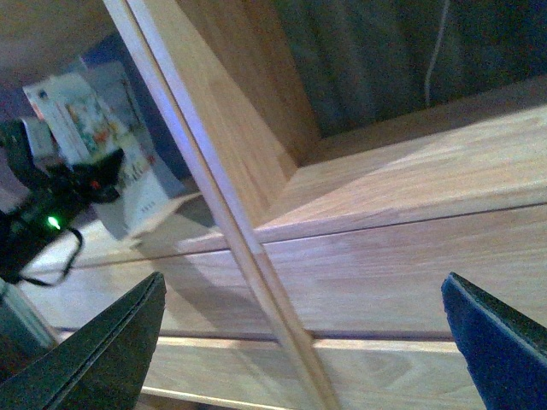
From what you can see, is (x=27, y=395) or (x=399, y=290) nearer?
(x=27, y=395)

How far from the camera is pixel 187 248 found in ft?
1.399

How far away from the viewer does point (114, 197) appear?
0.486 metres

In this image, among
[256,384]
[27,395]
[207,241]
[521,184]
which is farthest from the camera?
[256,384]

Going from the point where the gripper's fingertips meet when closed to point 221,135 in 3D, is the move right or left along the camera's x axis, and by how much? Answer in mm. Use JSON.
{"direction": "left", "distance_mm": 61}

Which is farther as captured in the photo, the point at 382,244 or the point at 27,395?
the point at 382,244

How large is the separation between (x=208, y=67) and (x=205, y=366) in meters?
0.460

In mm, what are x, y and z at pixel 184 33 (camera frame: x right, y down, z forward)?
(-84, -165, 317)

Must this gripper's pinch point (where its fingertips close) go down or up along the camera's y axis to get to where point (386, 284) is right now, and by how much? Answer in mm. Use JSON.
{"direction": "down", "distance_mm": 53}

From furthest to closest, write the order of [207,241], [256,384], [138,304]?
[256,384], [207,241], [138,304]

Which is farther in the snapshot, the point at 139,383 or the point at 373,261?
the point at 373,261

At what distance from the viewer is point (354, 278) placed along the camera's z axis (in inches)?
13.89

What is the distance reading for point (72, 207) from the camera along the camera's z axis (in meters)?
0.413

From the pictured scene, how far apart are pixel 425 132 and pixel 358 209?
18.9 cm

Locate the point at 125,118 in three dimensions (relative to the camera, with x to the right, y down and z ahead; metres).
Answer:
(-0.232, -0.142, 0.529)

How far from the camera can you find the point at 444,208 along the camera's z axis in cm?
28.0

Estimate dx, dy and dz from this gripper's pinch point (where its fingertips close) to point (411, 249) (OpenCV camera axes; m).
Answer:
(0.118, 0.015, 0.210)

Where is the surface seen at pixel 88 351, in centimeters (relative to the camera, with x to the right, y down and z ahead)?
(-3.7, 2.9, 6.8)

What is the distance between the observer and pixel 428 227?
29.4 cm

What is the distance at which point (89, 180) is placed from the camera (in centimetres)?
44.5

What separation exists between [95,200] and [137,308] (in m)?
0.431

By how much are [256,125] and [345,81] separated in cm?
29.7

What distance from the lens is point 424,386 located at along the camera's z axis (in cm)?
39.6

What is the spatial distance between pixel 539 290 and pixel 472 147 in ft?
0.483

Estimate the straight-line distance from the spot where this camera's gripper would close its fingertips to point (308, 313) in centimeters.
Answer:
32.4

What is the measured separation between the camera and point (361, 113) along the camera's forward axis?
0.648 meters

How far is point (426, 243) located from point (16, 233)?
415 millimetres
